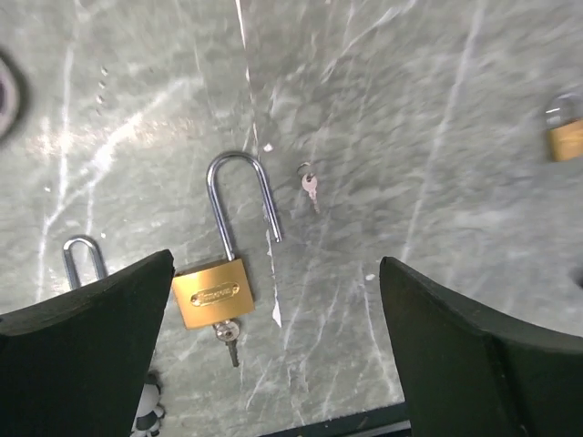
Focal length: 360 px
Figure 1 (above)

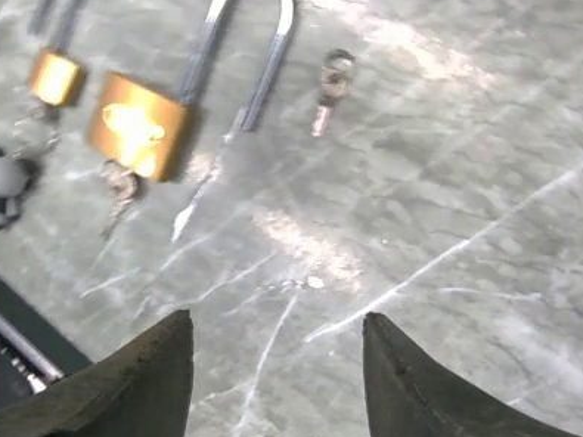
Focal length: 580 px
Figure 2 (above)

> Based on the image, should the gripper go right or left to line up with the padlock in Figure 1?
right
